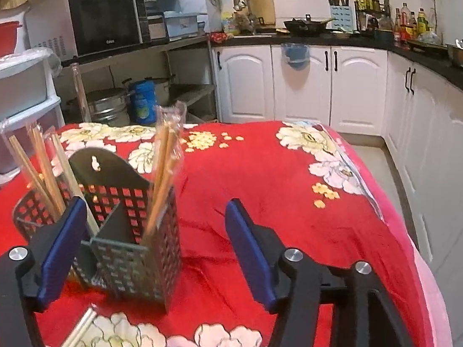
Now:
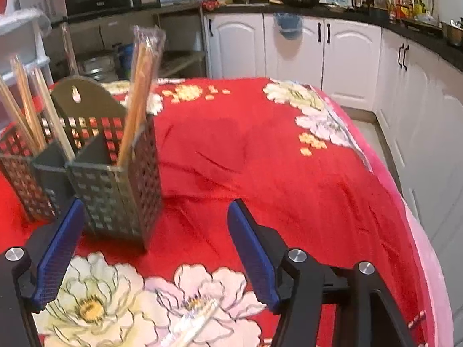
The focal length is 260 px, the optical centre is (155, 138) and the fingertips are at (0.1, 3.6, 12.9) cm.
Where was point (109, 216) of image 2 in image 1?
[131, 280]
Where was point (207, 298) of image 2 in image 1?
out of view
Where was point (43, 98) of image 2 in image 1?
[61, 163]
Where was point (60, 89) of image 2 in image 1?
[78, 155]
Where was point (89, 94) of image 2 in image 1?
[109, 164]
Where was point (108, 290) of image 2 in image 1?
out of view
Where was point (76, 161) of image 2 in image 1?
[101, 238]
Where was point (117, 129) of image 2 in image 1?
[138, 199]
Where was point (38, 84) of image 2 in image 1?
[55, 149]
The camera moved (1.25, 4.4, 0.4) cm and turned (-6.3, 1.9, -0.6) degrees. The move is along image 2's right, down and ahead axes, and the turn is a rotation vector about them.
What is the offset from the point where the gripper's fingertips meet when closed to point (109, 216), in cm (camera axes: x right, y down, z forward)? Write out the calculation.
Same point in image 1: (131, 280)
Lens distortion: too large to triangulate
Depth ≈ 24.6 cm
Right of the camera ≈ -4.6 cm
Down from the camera ≈ 7.7 cm
Offset = (right, down, depth) - fingertips = (-4.6, 7.7, 24.6) - (0.1, 3.6, 12.9) = (-4.7, 4.1, 11.7) cm
Is that point where the fingertips would close? no
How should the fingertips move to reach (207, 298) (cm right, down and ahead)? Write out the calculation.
Same point in image 1: out of view, so can't triangulate
Depth ≈ 19.3 cm
Right of the camera ≈ 4.5 cm
Down from the camera ≈ 14.0 cm
Offset = (right, down, depth) - fingertips = (4.5, 14.0, 19.3) - (0.1, 3.6, 12.9) = (4.4, 10.4, 6.4) cm
Is that point where the fingertips would close? no
